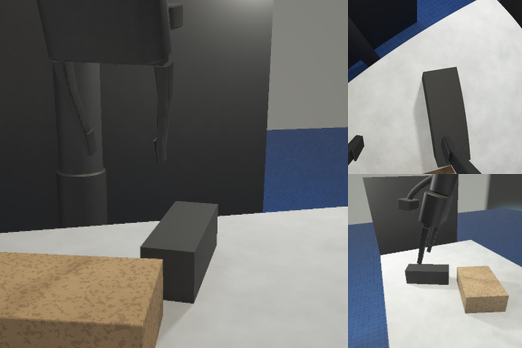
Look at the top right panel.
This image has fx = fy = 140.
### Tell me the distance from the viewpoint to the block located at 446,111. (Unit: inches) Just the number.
7.9

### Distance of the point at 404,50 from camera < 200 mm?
Nope

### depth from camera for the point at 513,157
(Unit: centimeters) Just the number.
26.2

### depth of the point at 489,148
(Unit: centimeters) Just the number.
25.7

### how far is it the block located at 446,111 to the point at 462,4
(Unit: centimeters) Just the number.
109.3

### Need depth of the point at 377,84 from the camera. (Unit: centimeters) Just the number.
24.2

